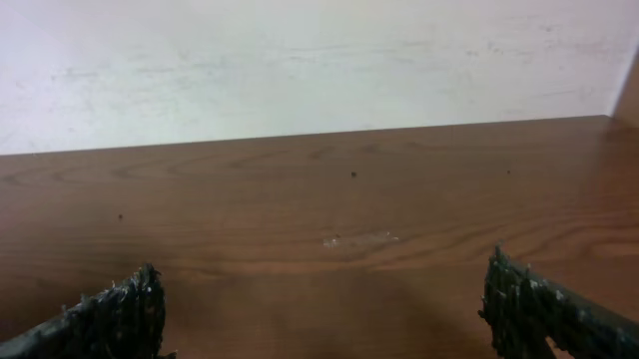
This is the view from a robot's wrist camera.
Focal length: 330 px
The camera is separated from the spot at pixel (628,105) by 56.1cm.
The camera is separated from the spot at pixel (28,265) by 36.5cm.
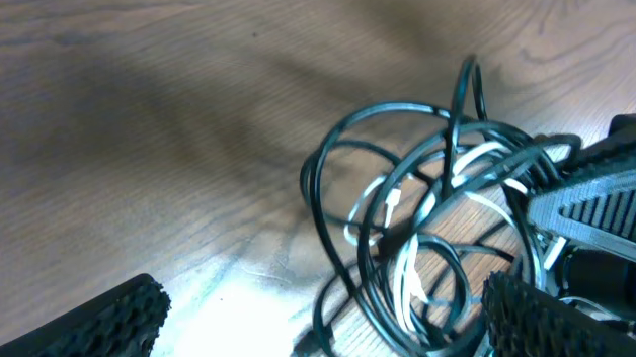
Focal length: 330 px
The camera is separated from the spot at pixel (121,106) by 23.8cm.
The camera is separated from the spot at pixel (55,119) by 22.2cm.
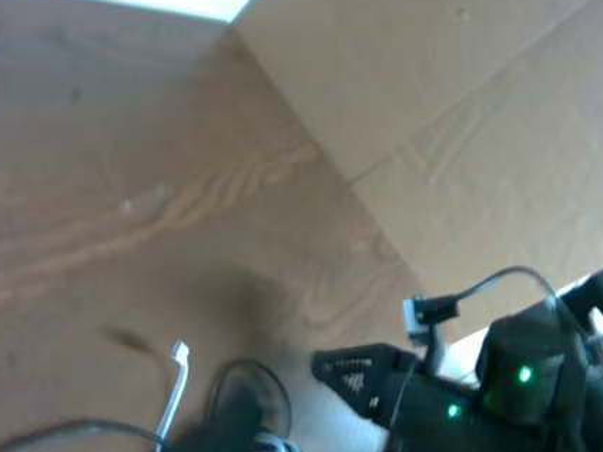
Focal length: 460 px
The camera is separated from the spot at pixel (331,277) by 72.5cm.
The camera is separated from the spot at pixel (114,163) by 52.4cm.
